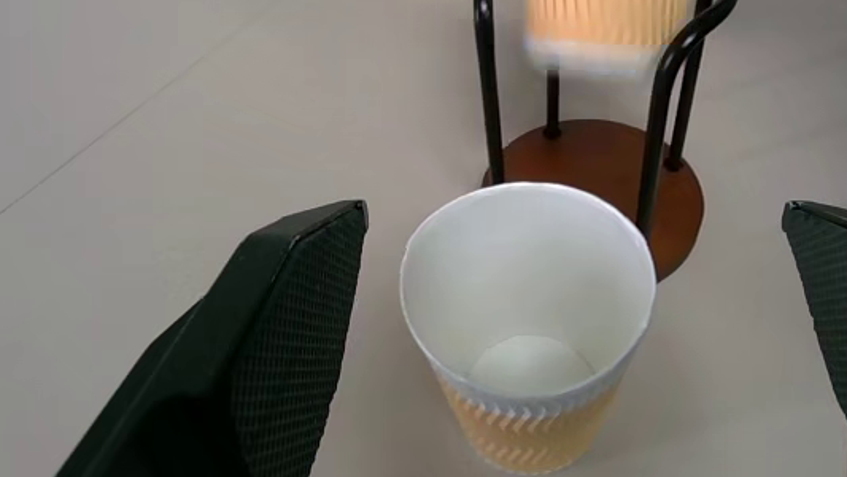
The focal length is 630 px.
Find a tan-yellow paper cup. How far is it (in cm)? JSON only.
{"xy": [528, 286], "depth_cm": 22.5}
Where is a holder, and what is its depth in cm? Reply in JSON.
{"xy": [588, 155], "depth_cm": 31.6}
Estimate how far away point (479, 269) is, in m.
0.213
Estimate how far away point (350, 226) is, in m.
0.097
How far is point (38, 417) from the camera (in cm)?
24.6
